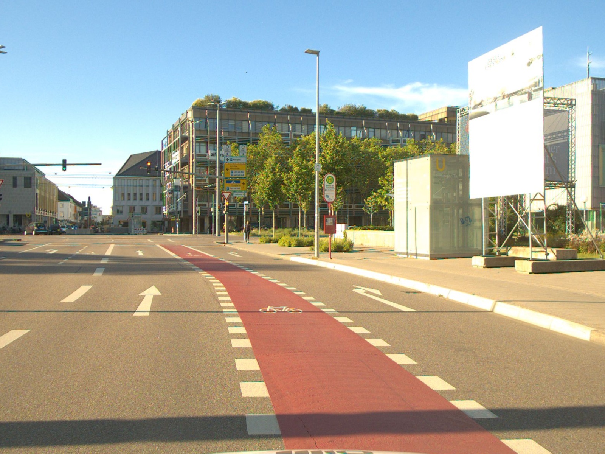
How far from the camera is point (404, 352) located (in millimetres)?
7558

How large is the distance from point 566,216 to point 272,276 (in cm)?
2830

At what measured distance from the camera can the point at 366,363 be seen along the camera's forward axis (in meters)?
6.83

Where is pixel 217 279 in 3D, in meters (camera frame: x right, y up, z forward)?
(-2.33, -1.38, 16.70)

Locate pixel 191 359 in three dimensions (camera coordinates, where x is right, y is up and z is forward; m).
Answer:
(-1.26, -1.42, 6.89)

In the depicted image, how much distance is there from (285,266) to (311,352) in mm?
15515

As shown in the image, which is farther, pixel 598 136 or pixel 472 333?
pixel 598 136

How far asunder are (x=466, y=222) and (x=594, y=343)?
58.6ft

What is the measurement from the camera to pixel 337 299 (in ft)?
41.6

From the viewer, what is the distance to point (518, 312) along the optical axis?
10819 mm

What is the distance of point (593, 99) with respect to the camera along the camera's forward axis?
175 feet

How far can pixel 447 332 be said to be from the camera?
29.5 feet

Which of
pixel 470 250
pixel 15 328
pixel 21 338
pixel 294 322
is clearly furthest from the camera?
pixel 470 250

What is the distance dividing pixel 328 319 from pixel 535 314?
11.5ft

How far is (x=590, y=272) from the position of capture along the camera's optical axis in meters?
17.6

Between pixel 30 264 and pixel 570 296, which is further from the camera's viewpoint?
pixel 30 264

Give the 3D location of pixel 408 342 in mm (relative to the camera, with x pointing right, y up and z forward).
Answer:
(1420, -1475, 8207)

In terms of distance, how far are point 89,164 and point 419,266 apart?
3200 cm

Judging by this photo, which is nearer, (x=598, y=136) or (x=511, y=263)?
(x=511, y=263)

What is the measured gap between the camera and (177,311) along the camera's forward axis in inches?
416

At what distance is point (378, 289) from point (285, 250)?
19722mm

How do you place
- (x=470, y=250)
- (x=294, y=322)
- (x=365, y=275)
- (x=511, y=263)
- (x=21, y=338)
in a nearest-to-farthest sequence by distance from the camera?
(x=21, y=338) → (x=294, y=322) → (x=365, y=275) → (x=511, y=263) → (x=470, y=250)

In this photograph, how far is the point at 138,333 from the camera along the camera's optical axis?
834 centimetres
